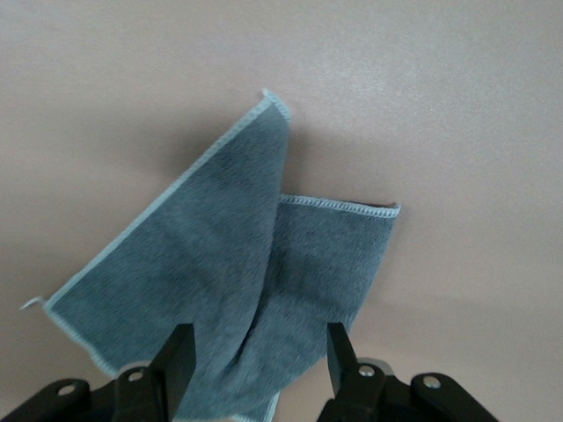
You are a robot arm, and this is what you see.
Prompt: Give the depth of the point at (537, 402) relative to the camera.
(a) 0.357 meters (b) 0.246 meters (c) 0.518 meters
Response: (b) 0.246 meters

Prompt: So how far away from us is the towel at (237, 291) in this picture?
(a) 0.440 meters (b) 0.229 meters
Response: (b) 0.229 meters

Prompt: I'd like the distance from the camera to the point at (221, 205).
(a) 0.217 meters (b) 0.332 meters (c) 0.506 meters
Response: (a) 0.217 meters

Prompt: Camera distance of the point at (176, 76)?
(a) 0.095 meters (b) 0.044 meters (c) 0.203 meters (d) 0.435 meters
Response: (c) 0.203 meters

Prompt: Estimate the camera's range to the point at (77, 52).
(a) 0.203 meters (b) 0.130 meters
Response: (a) 0.203 meters

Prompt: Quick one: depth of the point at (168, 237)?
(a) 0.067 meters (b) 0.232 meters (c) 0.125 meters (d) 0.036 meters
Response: (b) 0.232 meters

